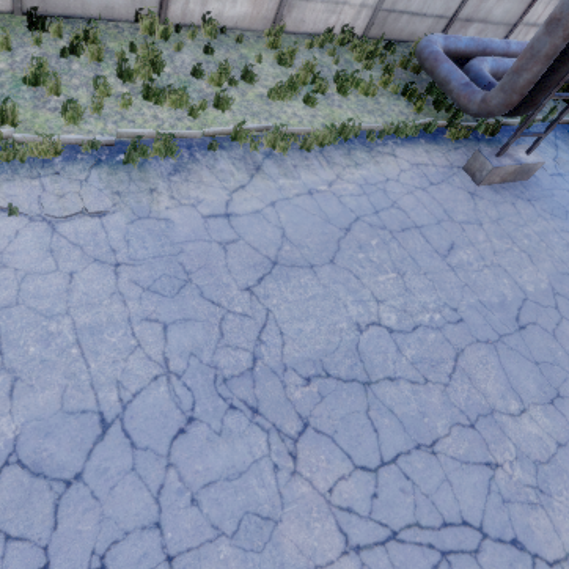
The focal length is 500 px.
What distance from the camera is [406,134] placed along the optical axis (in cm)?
1100

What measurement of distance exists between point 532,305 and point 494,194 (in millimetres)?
2892

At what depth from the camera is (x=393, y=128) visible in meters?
10.7

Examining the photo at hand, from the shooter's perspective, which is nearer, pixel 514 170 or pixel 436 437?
pixel 436 437

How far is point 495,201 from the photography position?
1070cm

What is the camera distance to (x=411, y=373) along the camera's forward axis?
7420 mm

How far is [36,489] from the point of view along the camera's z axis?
5056mm

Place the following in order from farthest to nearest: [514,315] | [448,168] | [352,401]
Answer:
[448,168] → [514,315] → [352,401]

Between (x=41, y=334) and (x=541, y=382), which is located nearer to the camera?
(x=41, y=334)

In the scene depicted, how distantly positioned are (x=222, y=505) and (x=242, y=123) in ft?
19.7

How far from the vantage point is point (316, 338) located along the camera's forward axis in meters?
7.20

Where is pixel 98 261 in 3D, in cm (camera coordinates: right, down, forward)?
(-251, -33, 670)

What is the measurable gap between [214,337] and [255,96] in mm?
5736

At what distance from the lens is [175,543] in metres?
5.29

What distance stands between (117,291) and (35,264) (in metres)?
1.09

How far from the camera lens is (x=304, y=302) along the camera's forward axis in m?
7.48

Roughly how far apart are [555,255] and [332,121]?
524 cm

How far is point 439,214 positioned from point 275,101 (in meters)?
4.05

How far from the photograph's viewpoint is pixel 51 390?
563 centimetres

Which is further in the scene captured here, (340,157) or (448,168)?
(448,168)

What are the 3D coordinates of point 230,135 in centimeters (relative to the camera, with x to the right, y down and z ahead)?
(-102, -280, 908)

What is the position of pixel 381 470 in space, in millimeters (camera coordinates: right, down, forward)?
(1147, 2181, 6455)

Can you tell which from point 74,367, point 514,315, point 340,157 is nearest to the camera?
point 74,367
